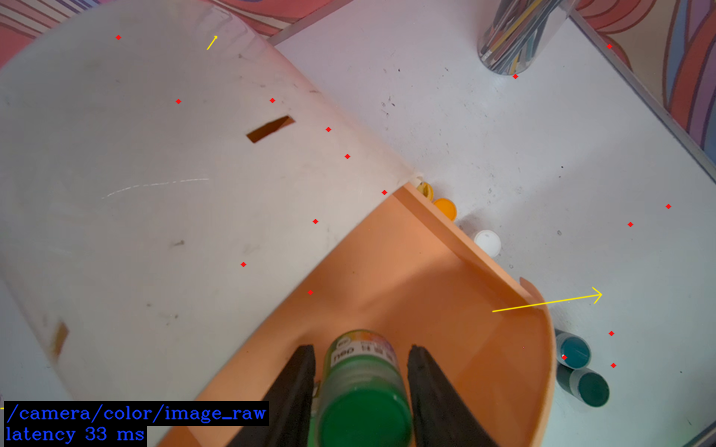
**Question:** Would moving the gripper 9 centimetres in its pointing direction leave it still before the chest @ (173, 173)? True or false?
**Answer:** false

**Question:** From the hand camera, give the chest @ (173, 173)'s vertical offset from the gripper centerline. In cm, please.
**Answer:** 5.8 centimetres up

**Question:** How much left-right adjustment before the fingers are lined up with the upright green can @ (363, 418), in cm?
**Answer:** 0.1 centimetres right

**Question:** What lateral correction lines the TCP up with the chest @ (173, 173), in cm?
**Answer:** 7.6 centimetres left

